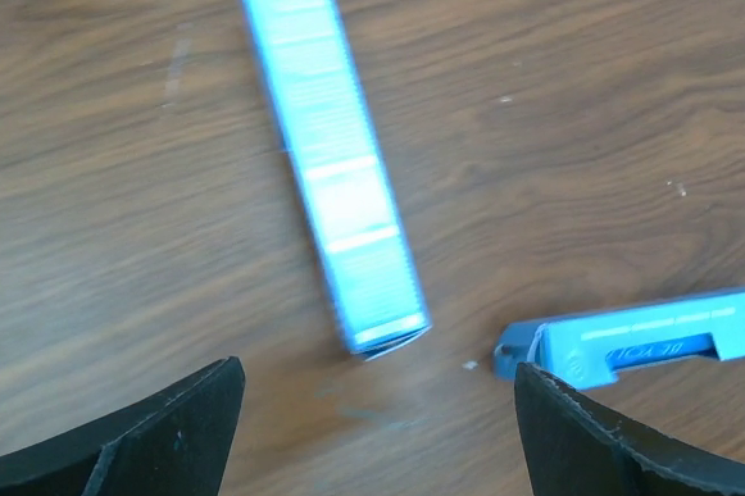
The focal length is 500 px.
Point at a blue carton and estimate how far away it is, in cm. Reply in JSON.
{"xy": [295, 21], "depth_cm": 19.8}
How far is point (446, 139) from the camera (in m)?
0.253
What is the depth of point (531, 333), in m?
0.227
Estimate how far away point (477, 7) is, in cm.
26.0
